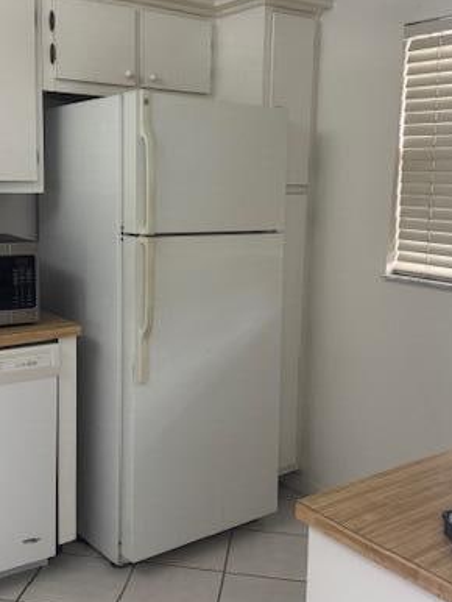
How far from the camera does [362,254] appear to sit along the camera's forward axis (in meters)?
2.86

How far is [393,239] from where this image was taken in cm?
273

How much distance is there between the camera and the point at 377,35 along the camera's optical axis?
271 centimetres

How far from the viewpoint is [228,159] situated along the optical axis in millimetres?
2427

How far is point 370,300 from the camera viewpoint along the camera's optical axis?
2858mm

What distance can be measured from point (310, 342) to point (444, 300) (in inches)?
28.1

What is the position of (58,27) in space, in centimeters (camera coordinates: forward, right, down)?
(248, -63, -102)

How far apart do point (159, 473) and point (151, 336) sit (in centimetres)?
51

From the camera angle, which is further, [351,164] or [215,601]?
[351,164]

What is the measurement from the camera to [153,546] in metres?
2.49

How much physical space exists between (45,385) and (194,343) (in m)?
0.54

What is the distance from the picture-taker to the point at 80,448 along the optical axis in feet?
8.77

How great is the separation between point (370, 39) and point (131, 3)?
0.97 meters

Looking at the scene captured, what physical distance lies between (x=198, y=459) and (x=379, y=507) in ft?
4.57

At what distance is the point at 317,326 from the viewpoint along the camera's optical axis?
122 inches

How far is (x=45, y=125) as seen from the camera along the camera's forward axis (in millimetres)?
2679

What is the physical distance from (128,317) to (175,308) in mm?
169

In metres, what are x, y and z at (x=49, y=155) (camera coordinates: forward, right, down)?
(2.68, -0.71, -0.58)

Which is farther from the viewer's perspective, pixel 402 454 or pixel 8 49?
pixel 402 454

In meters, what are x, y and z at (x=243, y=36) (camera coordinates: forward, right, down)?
(2.83, 0.07, -1.11)

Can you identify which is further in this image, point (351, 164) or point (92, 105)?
point (351, 164)
